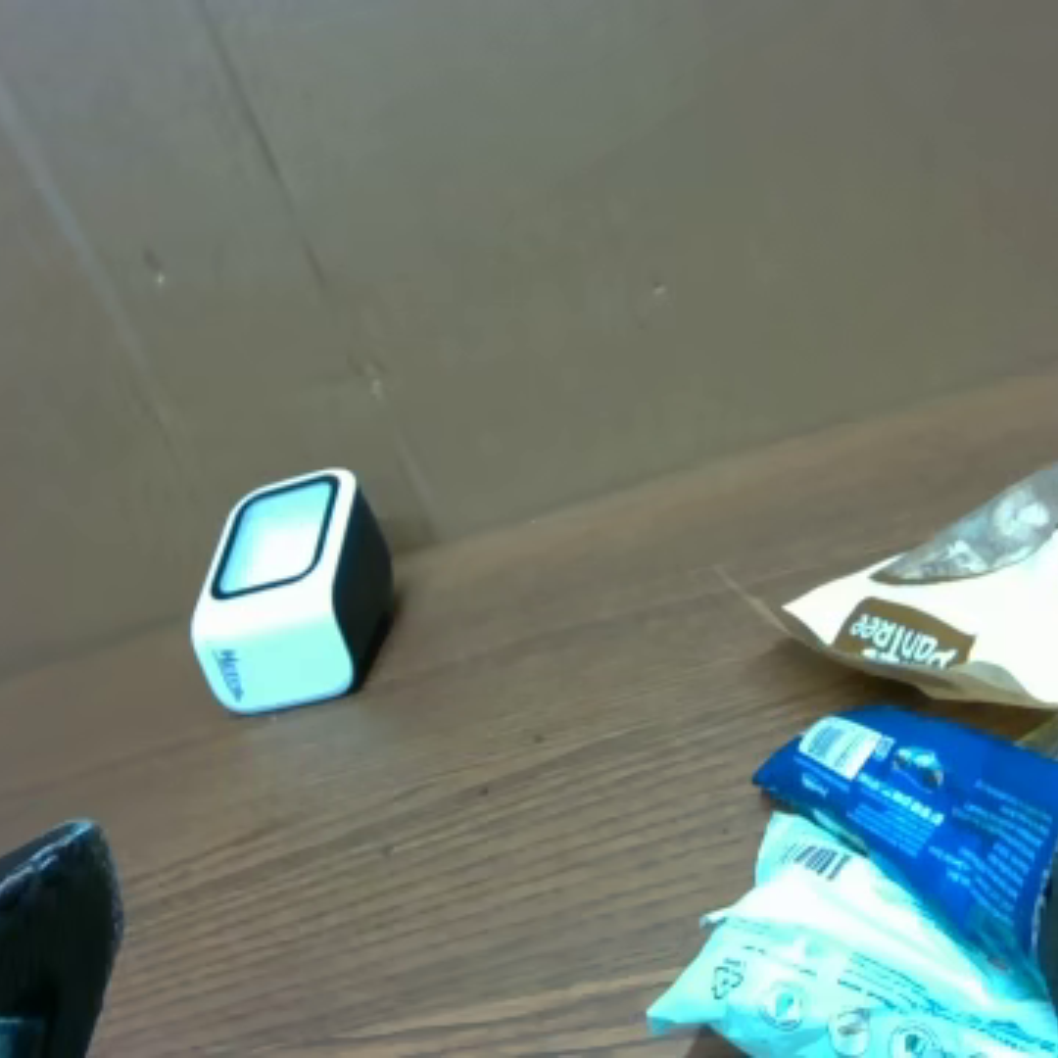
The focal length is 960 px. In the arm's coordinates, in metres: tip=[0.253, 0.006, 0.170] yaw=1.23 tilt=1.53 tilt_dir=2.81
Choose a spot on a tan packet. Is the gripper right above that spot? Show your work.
Tan packet: pixel (965, 618)
Where the gripper would land: below the image
Gap right in the image ≈ 0.095 m
Gap up in the image ≈ 0.215 m
Image right, in the arm's axes = (cos(yaw), sin(yaw)) = (cos(1.23), sin(1.23)) = (0.334, 0.942)
Image up, in the arm's axes = (-sin(yaw), cos(yaw)) = (-0.942, 0.334)
Move = gap right * image right + gap up * image up = 0.095 * (0.334, 0.942) + 0.215 * (-0.942, 0.334) = (-0.171, 0.161) m
New position = tip + move = (0.253, 0.006) + (-0.171, 0.161) = (0.082, 0.167) m
Distance to move = sqrt((-0.171)^2 + 0.161^2) = 0.235 m
Lined up (within 0.02 m)? 0.235 >= 0.02, so no
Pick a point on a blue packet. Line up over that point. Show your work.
Blue packet: pixel (950, 803)
Where the gripper would land: below the image
Gap right in the image ≈ 0.060 m
Gap up in the image ≈ 0.124 m
Image right, in the arm's axes = (cos(yaw), sin(yaw)) = (cos(1.23), sin(1.23)) = (0.334, 0.942)
Image up, in the arm's axes = (-sin(yaw), cos(yaw)) = (-0.942, 0.334)
Move = gap right * image right + gap up * image up = 0.060 * (0.334, 0.942) + 0.124 * (-0.942, 0.334) = (-0.097, 0.098) m
New position = tip + move = (0.253, 0.006) + (-0.097, 0.098) = (0.156, 0.104) m
Distance to move = sqrt((-0.097)^2 + 0.098^2) = 0.138 m
Lined up before moving (within 0.02 m)? 0.138 >= 0.02, so no
